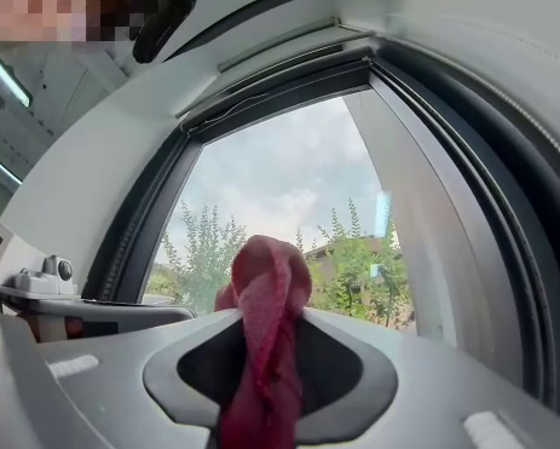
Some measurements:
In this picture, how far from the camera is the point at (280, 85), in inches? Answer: 17.7 inches
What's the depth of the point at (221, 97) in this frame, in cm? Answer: 51.8 centimetres
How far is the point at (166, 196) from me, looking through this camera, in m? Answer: 0.491 metres
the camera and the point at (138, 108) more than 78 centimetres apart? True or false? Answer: false
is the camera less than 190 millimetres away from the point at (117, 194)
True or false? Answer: false
